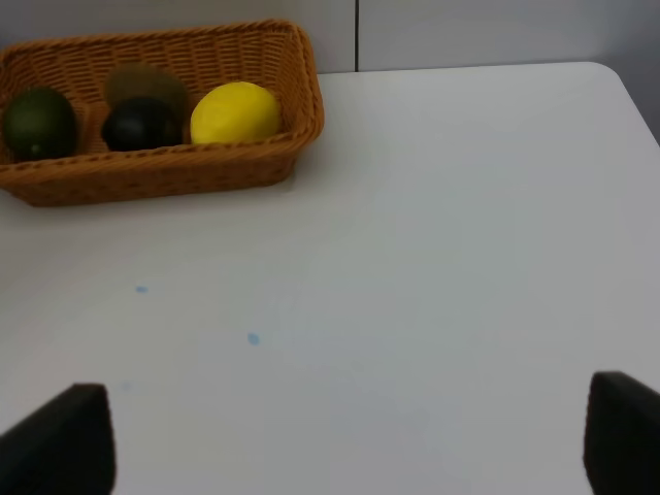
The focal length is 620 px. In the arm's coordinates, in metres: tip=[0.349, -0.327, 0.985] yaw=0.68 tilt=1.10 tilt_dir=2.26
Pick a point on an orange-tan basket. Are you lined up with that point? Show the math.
Orange-tan basket: pixel (156, 175)
Spot straight below the gripper: below the picture
Gap right in the picture ≈ -0.147 m
Gap up in the picture ≈ 0.325 m
Picture right, in the arm's axes = (cos(yaw), sin(yaw)) = (cos(0.68), sin(0.68)) = (0.778, 0.629)
Picture up, in the arm's axes = (-sin(yaw), cos(yaw)) = (-0.629, 0.778)
Move = gap right × picture right + gap up × picture up = -0.147 × (0.778, 0.629) + 0.325 × (-0.629, 0.778) = (-0.319, 0.160) m
Goal = tip + move = (0.349, -0.327) + (-0.319, 0.160) = (0.030, -0.167) m
Distance to move = √((-0.319)² + 0.160²) = 0.357 m
Lined up (within 0.02 m)? 0.357 ≥ 0.02, so no
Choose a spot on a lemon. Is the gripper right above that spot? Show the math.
Lemon: pixel (235, 112)
Spot straight below the gripper: below the picture
Gap right in the picture ≈ -0.083 m
Gap up in the picture ≈ 0.368 m
Picture right, in the arm's axes = (cos(yaw), sin(yaw)) = (cos(0.68), sin(0.68)) = (0.778, 0.629)
Picture up, in the arm's axes = (-sin(yaw), cos(yaw)) = (-0.629, 0.778)
Move = gap right × picture right + gap up × picture up = -0.083 × (0.778, 0.629) + 0.368 × (-0.629, 0.778) = (-0.296, 0.234) m
Goal = tip + move = (0.349, -0.327) + (-0.296, 0.234) = (0.053, -0.093) m
Distance to move = √((-0.296)² + 0.234²) = 0.377 m
Lined up (within 0.02 m)? 0.377 ≥ 0.02, so no
